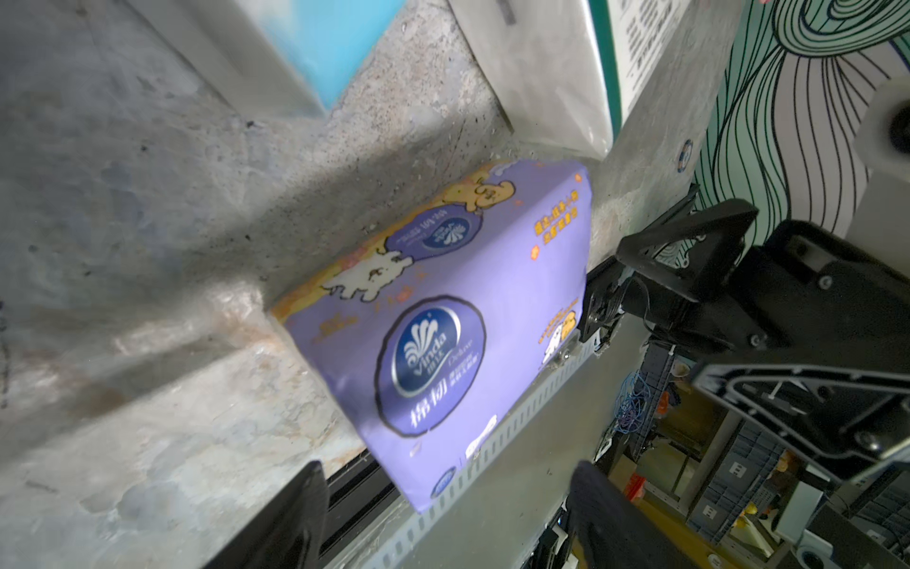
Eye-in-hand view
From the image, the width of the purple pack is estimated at 90 millimetres.
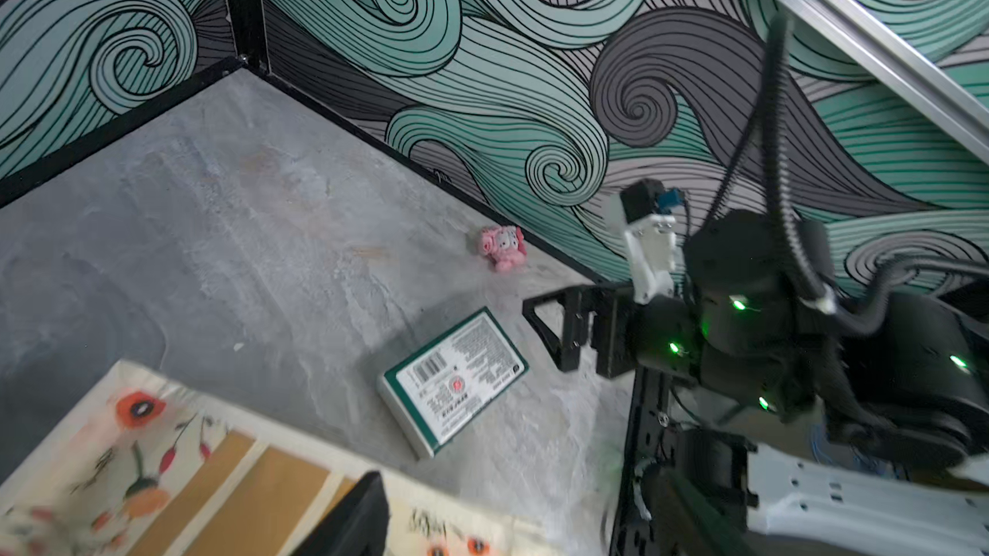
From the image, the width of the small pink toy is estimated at 65 millimetres.
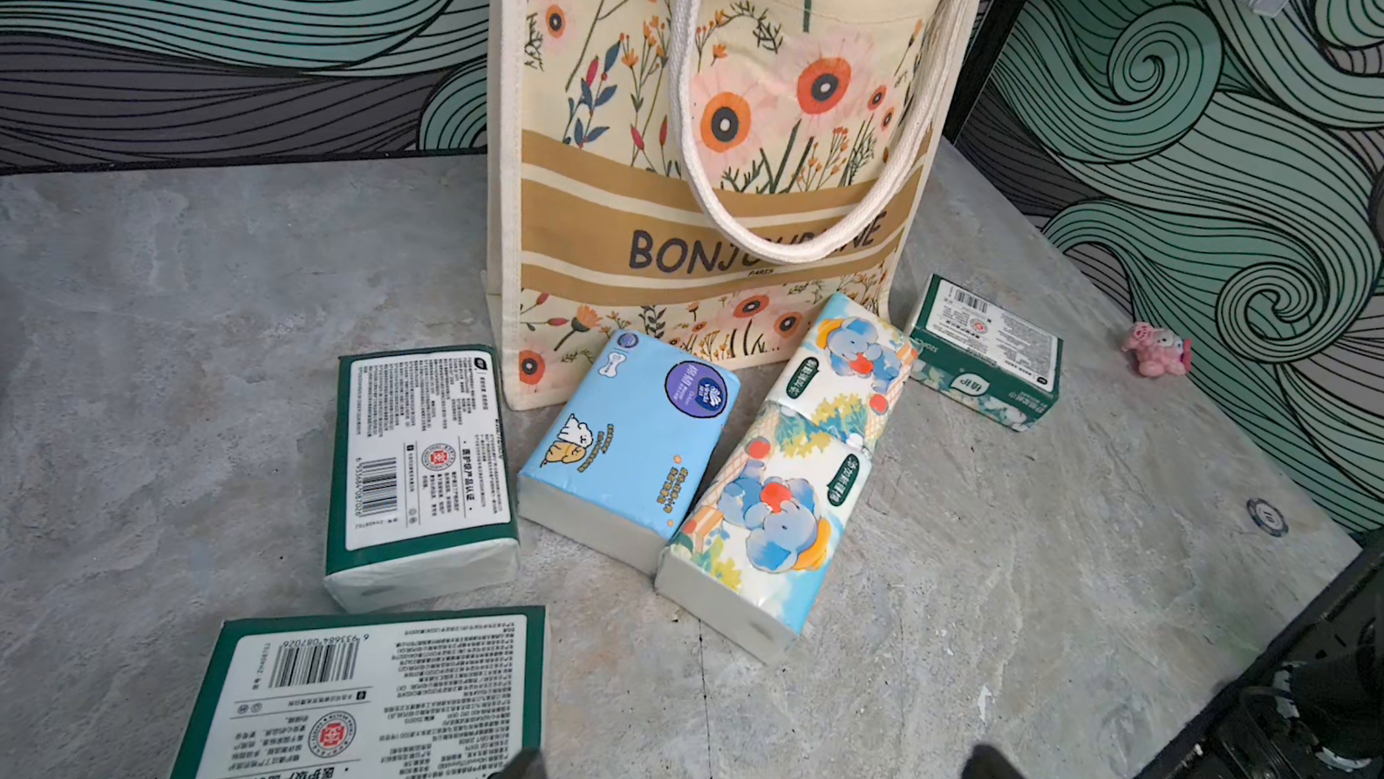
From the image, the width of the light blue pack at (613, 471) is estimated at 99 millimetres.
